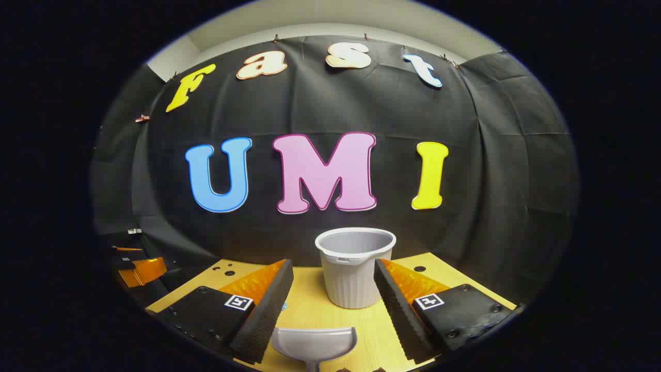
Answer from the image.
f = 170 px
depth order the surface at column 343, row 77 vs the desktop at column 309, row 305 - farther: surface at column 343, row 77
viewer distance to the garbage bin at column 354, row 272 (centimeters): 31.7
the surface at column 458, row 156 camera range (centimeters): 54.6
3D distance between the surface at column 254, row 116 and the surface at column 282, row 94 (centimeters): 13.3
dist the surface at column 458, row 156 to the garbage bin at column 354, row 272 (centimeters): 66.2
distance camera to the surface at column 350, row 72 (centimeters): 48.5
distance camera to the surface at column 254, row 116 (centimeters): 48.5
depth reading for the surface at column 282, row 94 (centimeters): 48.3
